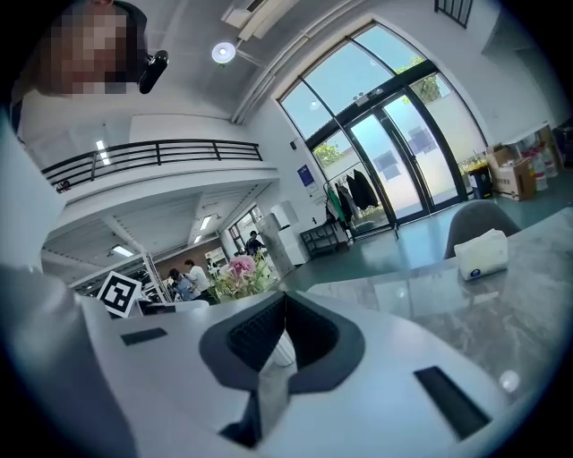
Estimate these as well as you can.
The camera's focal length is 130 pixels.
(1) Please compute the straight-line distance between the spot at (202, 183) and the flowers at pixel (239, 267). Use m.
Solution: Roughly 2.56m.
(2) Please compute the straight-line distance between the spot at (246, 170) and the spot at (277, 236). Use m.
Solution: Roughly 1.97m.
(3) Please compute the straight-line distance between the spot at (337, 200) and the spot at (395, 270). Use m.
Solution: Roughly 1.79m.
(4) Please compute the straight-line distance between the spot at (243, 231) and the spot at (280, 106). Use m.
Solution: Roughly 5.39m.
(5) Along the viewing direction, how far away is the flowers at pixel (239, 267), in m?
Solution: 0.31m.
